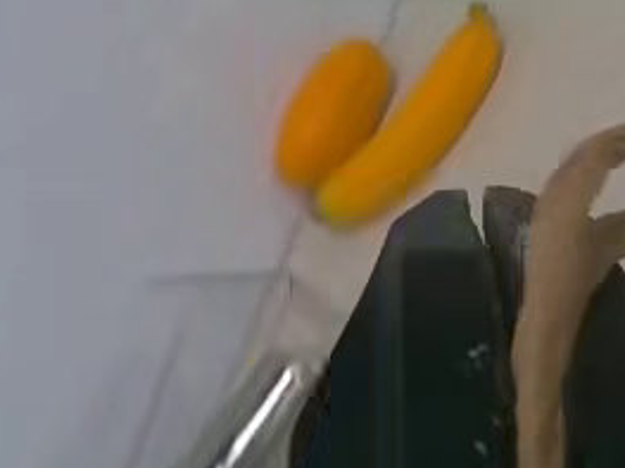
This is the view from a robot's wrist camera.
Is the spot at [22, 255] more than 850 millimetres from where the picture was taken?

No

How far off is the spot at [390, 286] from whoever took this picture? Roughly is fine. Say it as you would aloud.

Seventy-four millimetres

From where this photo was taken, how far away is the spot at [112, 352]? Roughly is fine. Say it as you would aloud.

Five hundred eighty-one millimetres

distance from camera to the spot at [305, 195]? Roughly is fine. Say it as you would aloud.

Six hundred fifty-six millimetres

